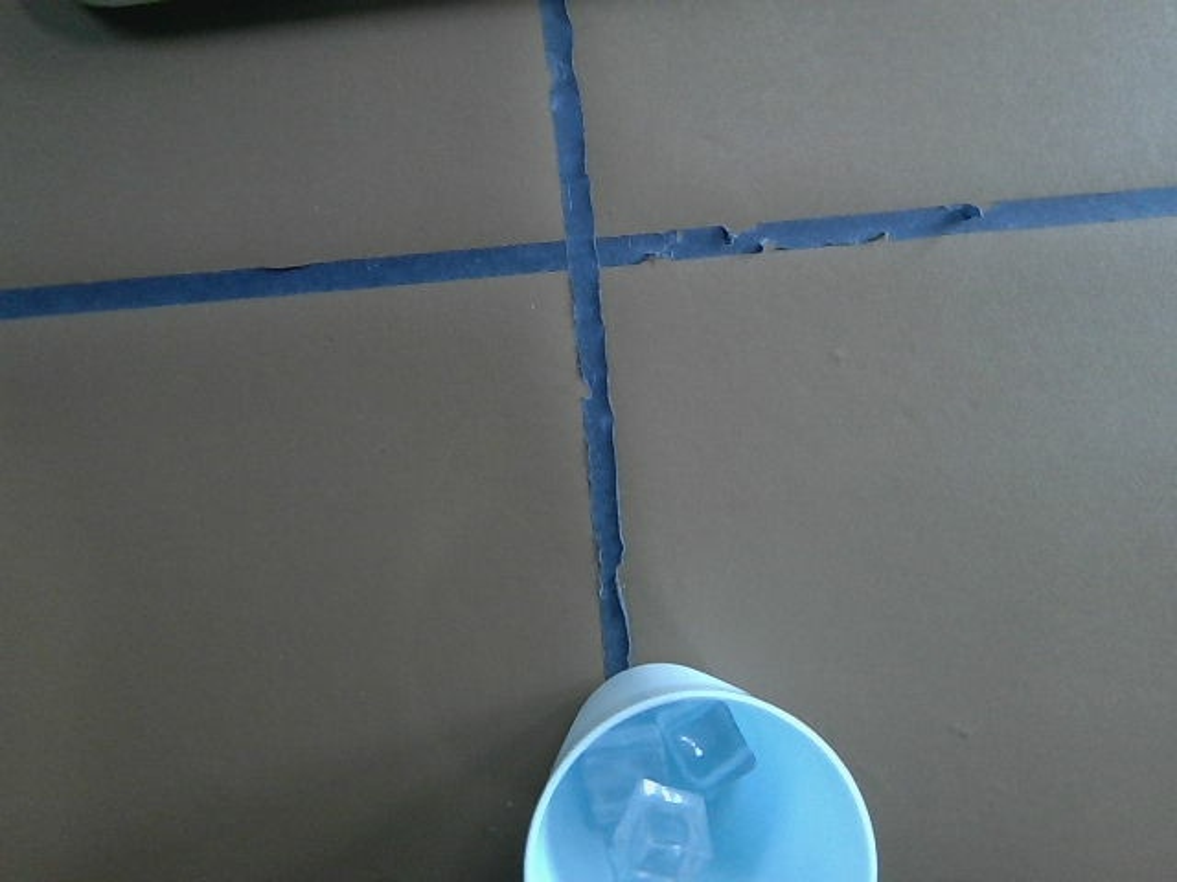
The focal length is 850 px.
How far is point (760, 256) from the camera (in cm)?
27.7
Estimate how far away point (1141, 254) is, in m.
0.280
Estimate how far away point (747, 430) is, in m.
0.274
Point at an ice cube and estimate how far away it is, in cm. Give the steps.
Location: (659, 836)
Endpoints: (615, 830), (708, 830)
Apparent size = 708 - 615 = 93 px
Actual size ~ 2.8 cm
Distance = focal length * actual size / apparent size = 850 * 2.8 / 93 = 25.6 cm
